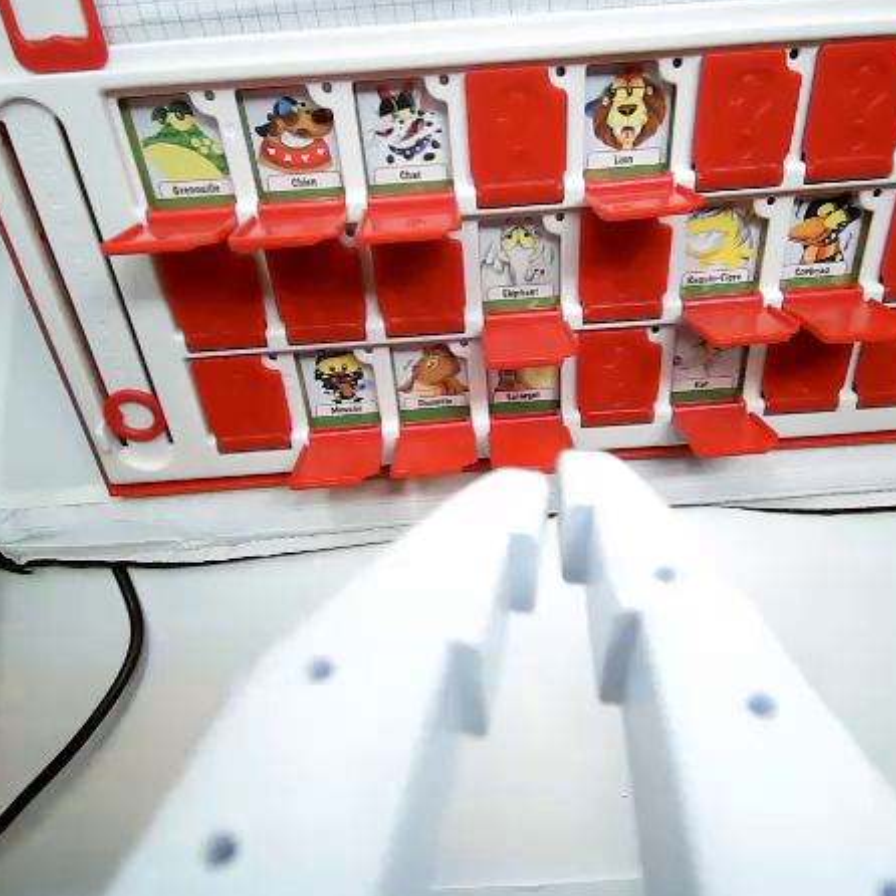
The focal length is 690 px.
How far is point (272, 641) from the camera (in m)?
0.258
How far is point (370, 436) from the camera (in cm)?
24.4
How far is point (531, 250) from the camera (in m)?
0.222
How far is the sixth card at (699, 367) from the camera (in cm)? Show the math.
True size ~ 2.5 cm
Edges: (673, 364), (741, 373)
Size in the image = sqrt((741 - 673)**2 + (373 - 364)**2) = 69 px
Depth = focal length * true size / size in the image = 690 * 2.5 / 69 = 25.0 cm
